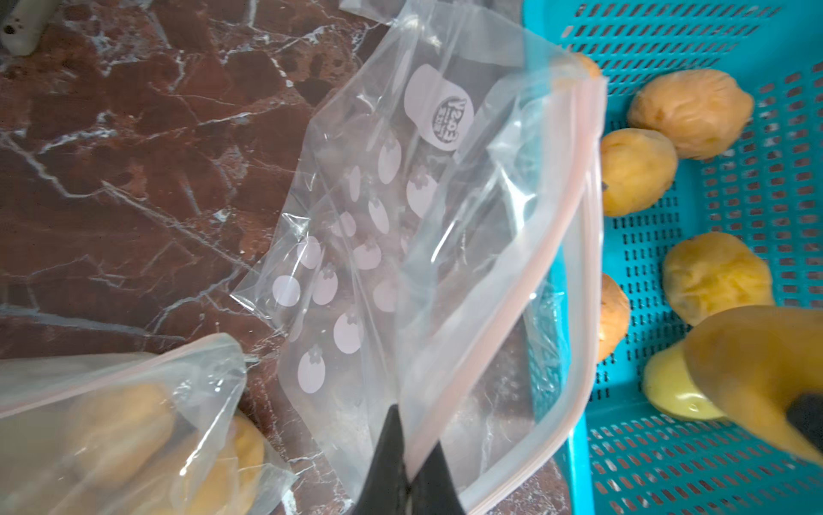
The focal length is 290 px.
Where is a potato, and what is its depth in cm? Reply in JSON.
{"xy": [692, 104], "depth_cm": 23.4}
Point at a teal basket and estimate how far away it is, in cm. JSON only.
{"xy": [641, 462], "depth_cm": 23.1}
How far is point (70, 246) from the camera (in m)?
0.22
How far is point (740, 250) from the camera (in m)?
0.23
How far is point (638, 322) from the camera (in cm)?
28.4
